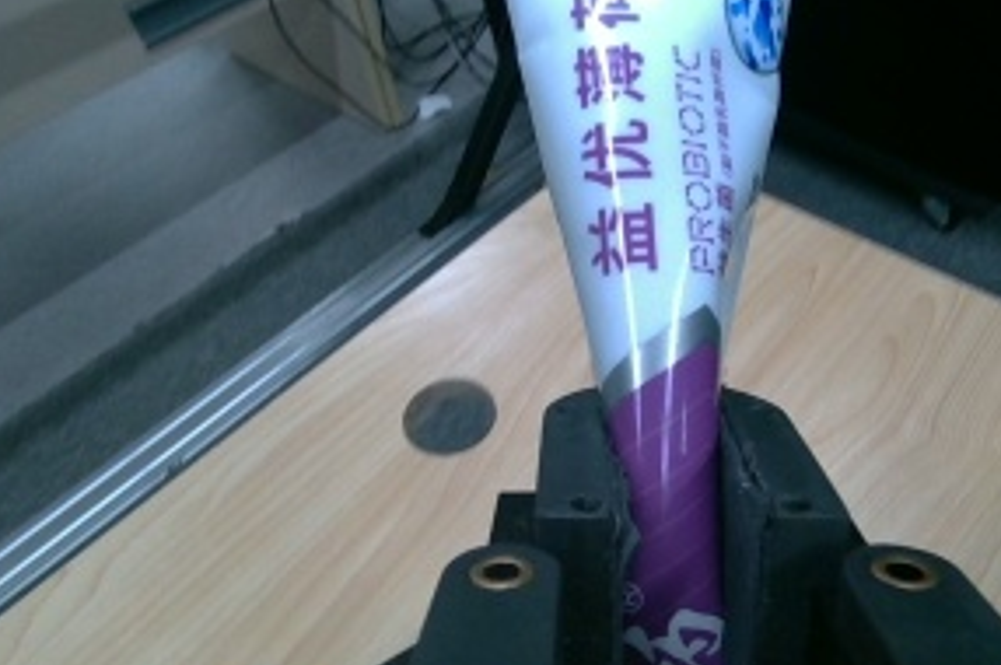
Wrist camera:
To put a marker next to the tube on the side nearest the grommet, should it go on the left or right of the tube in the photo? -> left
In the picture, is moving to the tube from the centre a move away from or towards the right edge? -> towards
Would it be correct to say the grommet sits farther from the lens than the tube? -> yes
